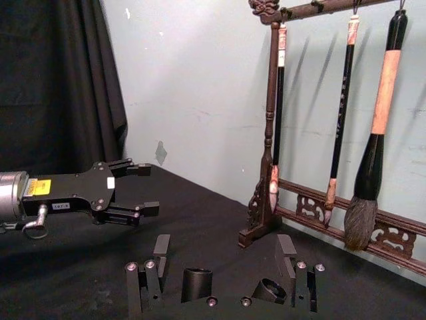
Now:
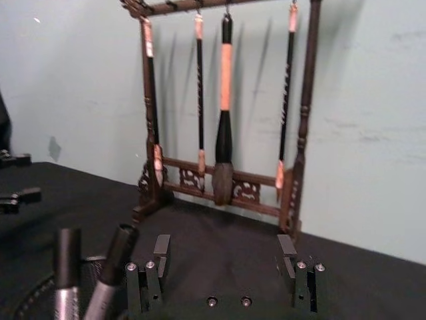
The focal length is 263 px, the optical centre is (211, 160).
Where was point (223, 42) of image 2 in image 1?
[387, 48]
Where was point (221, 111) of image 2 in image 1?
[371, 135]
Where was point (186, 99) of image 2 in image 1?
[311, 115]
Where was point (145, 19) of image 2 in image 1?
[280, 25]
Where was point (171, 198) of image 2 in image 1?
[278, 224]
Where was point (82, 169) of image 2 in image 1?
[184, 176]
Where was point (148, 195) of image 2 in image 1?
[257, 218]
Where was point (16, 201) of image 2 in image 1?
[138, 214]
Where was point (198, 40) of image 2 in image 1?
[350, 46]
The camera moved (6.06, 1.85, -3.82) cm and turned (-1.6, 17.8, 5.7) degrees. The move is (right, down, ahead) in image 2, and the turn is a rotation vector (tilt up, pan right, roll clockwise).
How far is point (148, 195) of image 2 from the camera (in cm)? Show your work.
In image 1: (257, 218)
Lens distortion: small
Corrected for the turn = (257, 218) rotated by (1.6, -17.8, -5.7) degrees = (180, 209)
Shift in x = 180 - 148 = 32 px
Pixels from centre = 180 - 211 = -31 px
Depth = (focal length × move right - pixels from centre × move ahead) / shift = (263 × 6.06 - (-31) × (-3.82)) / 32 = (1593.78 - 118.42) / 32 = 1475.36 / 32 = 46.1 cm
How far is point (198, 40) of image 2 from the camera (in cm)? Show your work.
In image 1: (350, 46)
Lens distortion: small
Corrected for the turn = (350, 46) rotated by (1.6, -17.8, -5.7) degrees = (248, 40)
Shift in x = 248 - 198 = 50 px
Pixels from centre = 248 - 211 = 37 px
Depth = (focal length × move right - pixels from centre × move ahead) / shift = (263 × 6.06 - 37 × (-3.82)) / 50 = (1593.78 - (-141.34)) / 50 = 1735.12 / 50 = 34.7 cm
